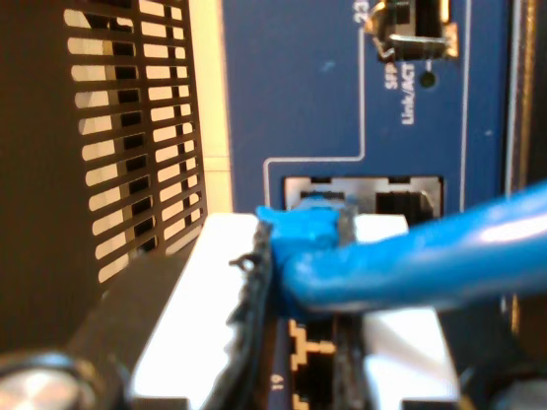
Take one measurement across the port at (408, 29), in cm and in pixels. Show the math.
True size ≈ 1.5 cm
Opposite edges: (366, 32), (456, 27)
Size in pixels = √((456 - 366)² + (32 - 27)²) = 90 px
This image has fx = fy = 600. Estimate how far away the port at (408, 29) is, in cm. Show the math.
Depth = focal length · true size / size in pixels = 600 · 1.5 / 90 = 10.0 cm
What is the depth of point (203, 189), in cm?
57.4
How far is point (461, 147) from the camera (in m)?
0.105
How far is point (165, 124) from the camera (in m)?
0.483
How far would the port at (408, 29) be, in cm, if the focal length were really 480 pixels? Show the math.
Depth = focal length · true size / size in pixels = 480 · 1.5 / 90 = 8.0 cm
